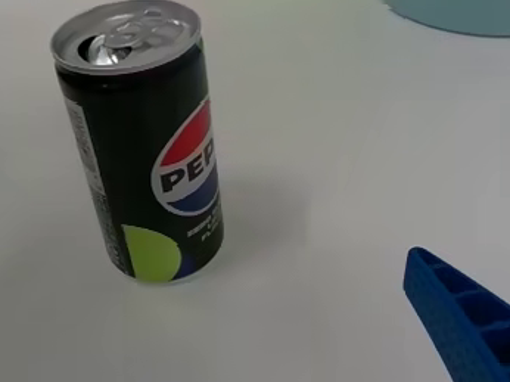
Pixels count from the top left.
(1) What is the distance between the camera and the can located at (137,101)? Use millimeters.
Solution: Close to 189 mm.
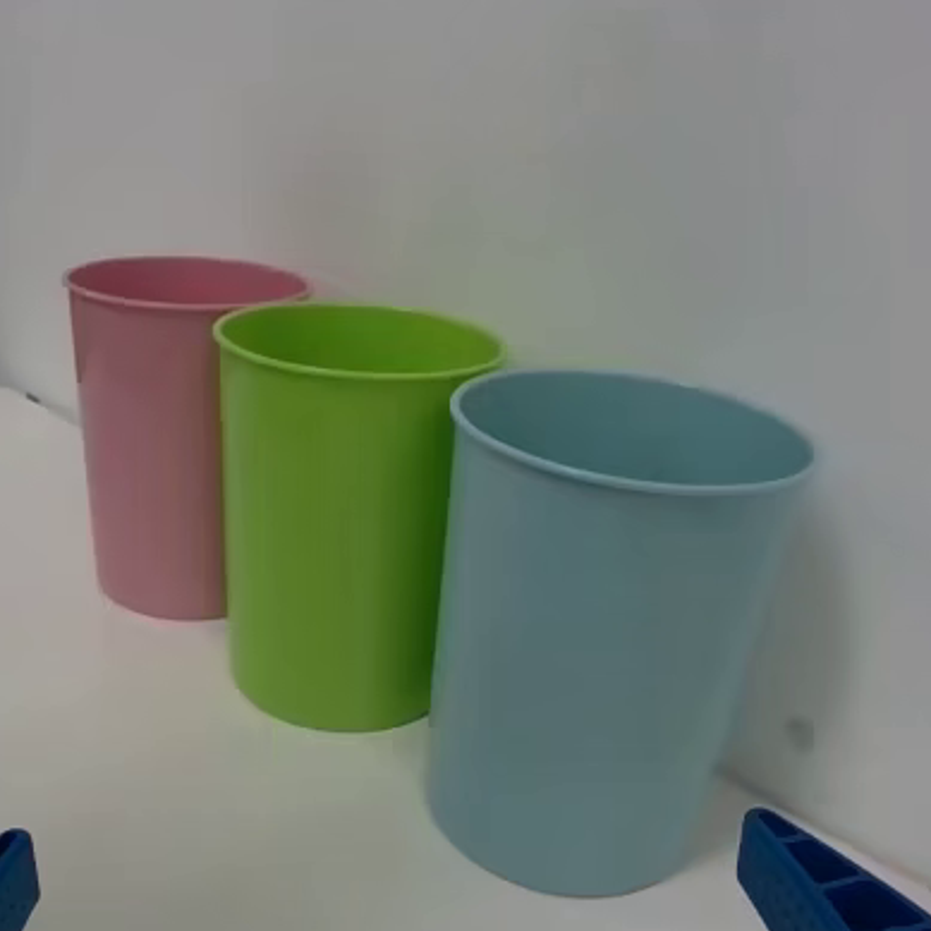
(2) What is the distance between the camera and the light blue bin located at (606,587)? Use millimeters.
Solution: Close to 382 mm.
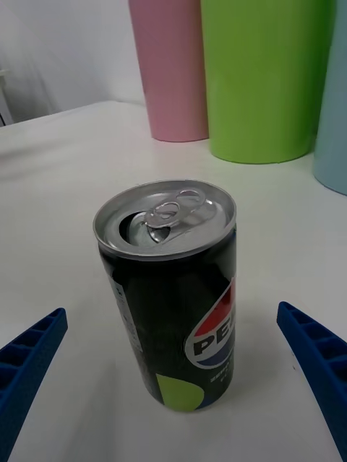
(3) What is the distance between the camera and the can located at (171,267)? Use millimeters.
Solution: Close to 90 mm.
